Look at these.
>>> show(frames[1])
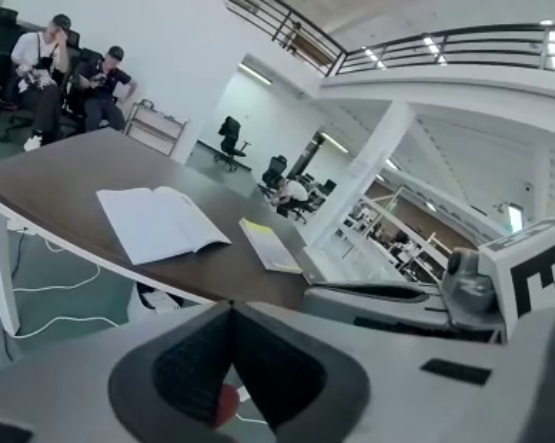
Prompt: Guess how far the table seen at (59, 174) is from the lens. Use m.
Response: approximately 0.38m

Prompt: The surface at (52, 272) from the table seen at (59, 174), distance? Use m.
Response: approximately 0.82m

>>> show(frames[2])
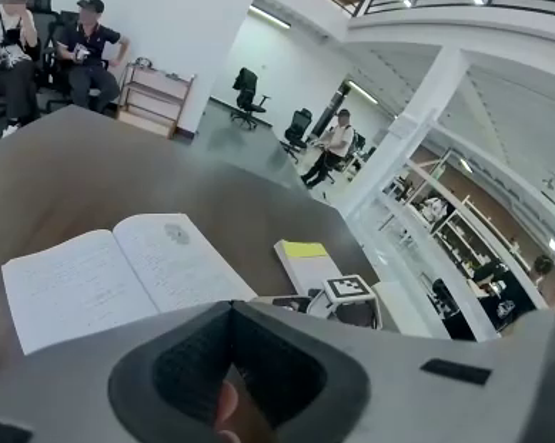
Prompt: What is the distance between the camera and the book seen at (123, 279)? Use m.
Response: approximately 0.27m

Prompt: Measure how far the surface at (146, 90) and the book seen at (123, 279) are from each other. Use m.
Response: approximately 2.44m

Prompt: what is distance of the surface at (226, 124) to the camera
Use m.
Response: approximately 3.72m

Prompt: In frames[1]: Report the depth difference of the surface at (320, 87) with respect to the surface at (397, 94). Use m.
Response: approximately 1.78m

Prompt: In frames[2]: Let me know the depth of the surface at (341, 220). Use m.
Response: approximately 0.98m

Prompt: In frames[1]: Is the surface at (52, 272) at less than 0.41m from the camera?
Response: no

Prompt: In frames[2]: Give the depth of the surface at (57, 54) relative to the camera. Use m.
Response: approximately 0.89m

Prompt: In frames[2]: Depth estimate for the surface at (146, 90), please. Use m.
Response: approximately 1.79m

